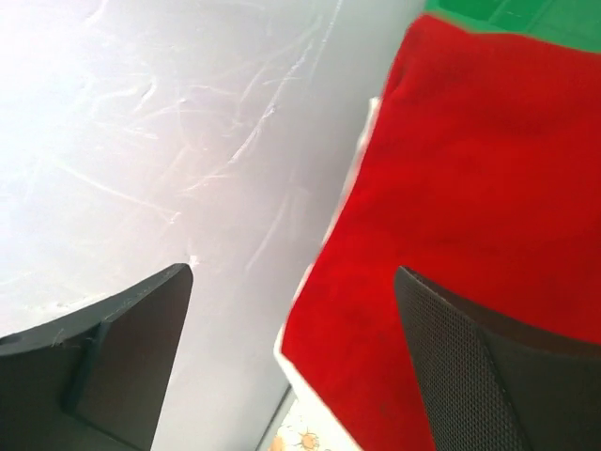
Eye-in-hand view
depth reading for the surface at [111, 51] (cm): 18.6
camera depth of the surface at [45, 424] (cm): 6.6
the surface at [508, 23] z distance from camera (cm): 27.6
